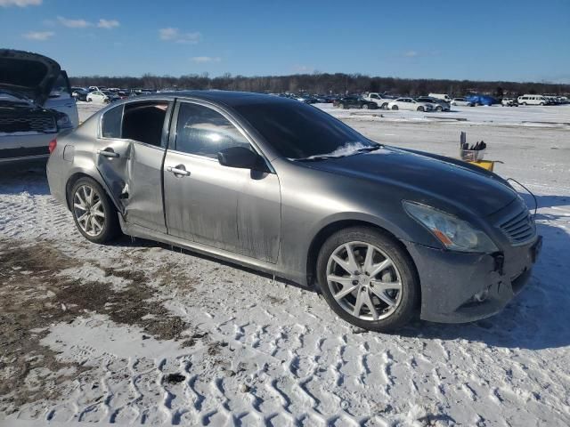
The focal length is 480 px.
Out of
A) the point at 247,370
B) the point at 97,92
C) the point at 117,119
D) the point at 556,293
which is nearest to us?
the point at 247,370

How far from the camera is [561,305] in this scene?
3752mm

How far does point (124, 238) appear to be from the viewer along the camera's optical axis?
17.5 ft

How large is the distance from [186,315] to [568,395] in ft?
8.32

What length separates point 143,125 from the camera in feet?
15.3

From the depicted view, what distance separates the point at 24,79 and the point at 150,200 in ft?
21.1

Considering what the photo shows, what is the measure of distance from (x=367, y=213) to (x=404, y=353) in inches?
37.6

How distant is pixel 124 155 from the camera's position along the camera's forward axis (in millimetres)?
4684

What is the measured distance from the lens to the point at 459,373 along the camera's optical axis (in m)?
2.96

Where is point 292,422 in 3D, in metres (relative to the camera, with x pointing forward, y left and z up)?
(2.53, -0.04, -1.09)

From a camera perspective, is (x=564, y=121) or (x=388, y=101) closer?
(x=564, y=121)

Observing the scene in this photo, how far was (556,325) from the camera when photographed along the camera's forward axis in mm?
3486

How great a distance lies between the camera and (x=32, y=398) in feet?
8.77

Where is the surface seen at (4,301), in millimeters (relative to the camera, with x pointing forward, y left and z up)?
(3869, 2238, -701)

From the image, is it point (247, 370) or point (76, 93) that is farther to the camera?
point (76, 93)

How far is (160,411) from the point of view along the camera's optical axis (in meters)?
2.61

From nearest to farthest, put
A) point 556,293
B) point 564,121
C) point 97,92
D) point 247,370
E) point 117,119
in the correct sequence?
point 247,370, point 556,293, point 117,119, point 564,121, point 97,92

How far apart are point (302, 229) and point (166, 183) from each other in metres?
1.46

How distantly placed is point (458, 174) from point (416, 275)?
1.18 m

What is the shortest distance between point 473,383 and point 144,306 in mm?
2423

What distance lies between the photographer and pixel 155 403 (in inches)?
105

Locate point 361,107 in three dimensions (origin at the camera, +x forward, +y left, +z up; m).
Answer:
(47.84, -7.52, 10.51)

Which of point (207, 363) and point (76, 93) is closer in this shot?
point (207, 363)
